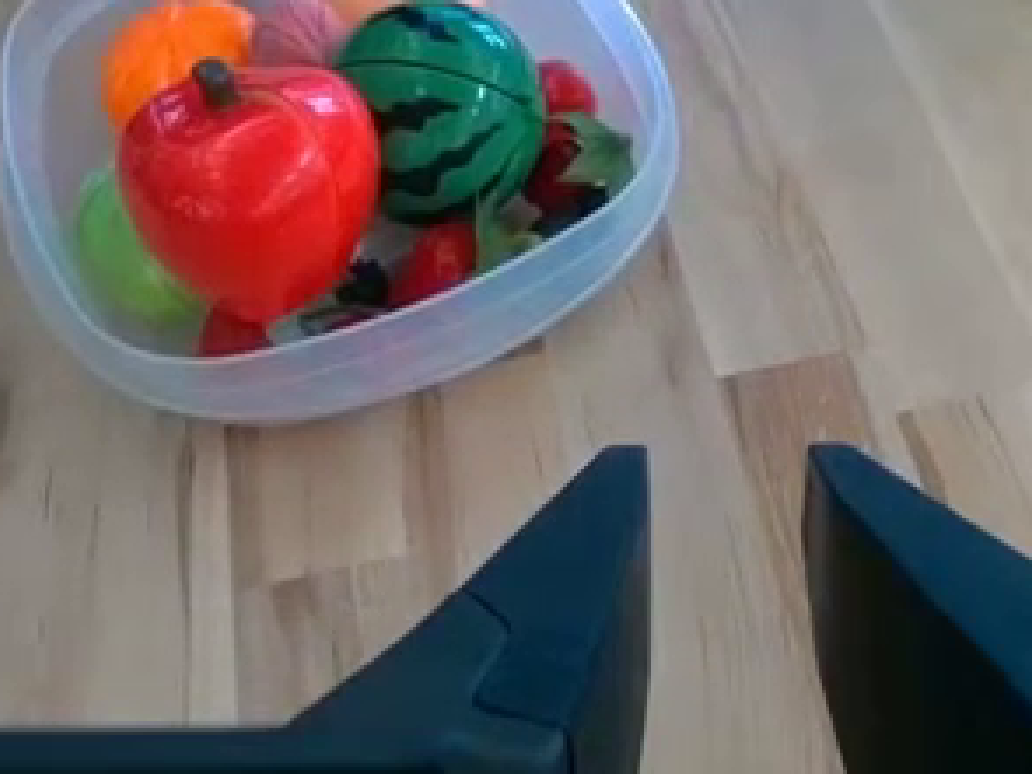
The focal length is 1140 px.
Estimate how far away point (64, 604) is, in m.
0.28
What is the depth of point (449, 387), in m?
0.31
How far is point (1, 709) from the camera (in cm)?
26.3
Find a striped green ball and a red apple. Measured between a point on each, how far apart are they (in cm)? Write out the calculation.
Striped green ball: at (439, 82), depth ≈ 28.3 cm
Red apple: at (250, 173), depth ≈ 24.9 cm
Gap in the image plane ≈ 4.4 cm
Depth gap = 28.3 - 24.9 = 3.4 cm
Straight-line distance = √(gap in the image plane² + depth gap²) = √(4.4² + 3.4²) = 5.6 cm
